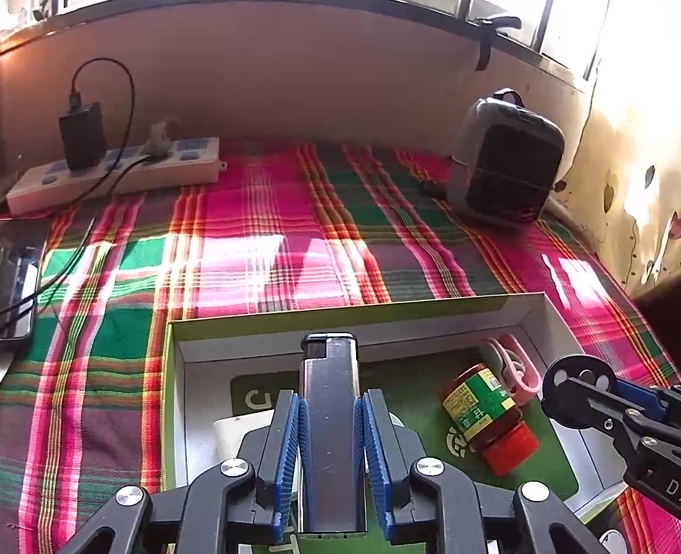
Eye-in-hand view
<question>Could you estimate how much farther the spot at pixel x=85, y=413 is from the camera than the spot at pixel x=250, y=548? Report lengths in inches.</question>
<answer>1.1 inches</answer>
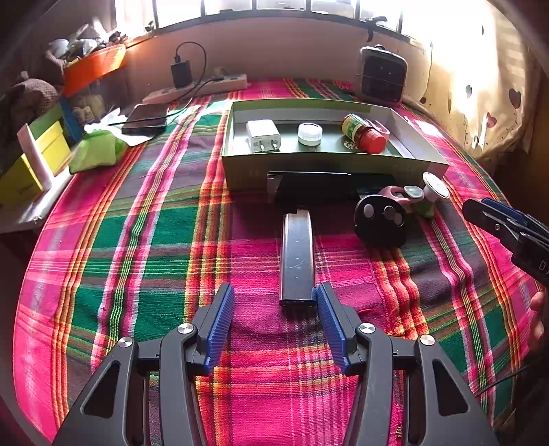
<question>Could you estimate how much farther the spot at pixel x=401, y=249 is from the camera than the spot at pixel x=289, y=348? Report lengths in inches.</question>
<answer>1.6 inches</answer>
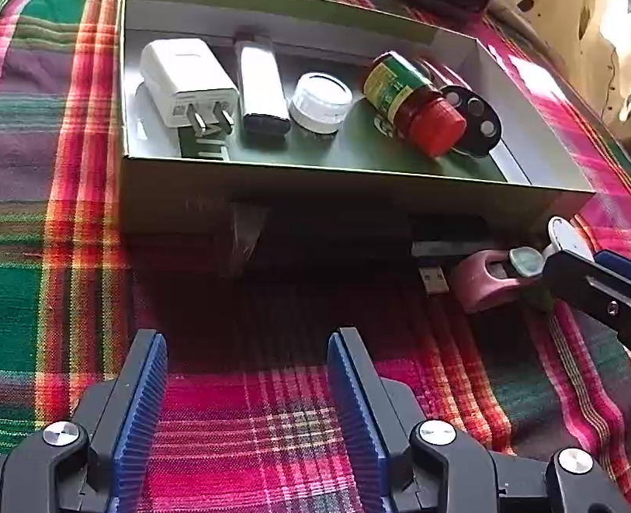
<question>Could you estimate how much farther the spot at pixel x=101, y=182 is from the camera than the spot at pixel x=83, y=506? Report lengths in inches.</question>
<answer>4.0 inches</answer>
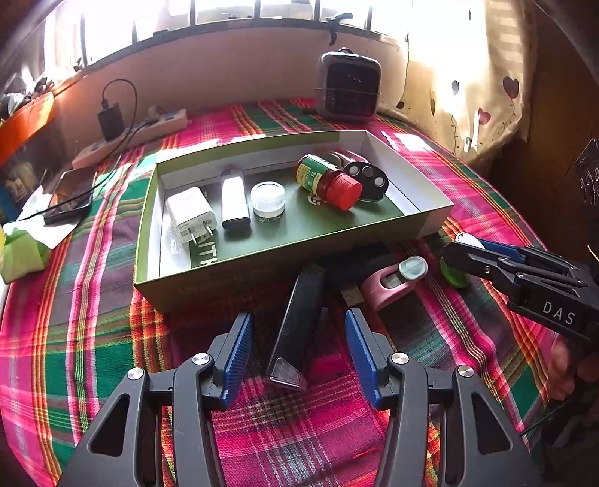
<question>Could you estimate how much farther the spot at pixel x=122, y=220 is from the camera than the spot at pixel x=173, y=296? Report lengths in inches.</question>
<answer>2.5 inches</answer>
